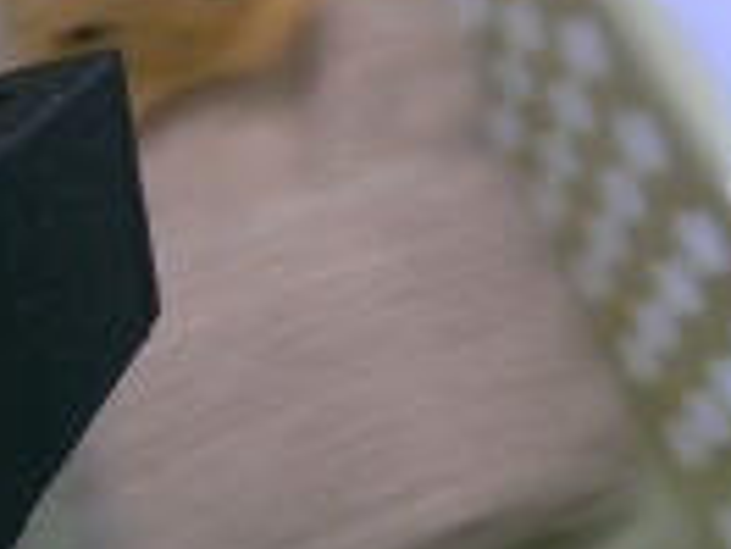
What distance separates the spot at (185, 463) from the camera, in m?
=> ~0.162 metres
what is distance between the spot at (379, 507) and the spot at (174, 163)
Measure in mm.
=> ~56 millimetres
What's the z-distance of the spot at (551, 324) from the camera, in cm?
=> ~17.3 centimetres
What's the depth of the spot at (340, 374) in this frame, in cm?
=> ~16.5 centimetres
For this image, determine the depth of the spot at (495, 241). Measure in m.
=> ~0.173 metres
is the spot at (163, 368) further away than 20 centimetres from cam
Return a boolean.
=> false
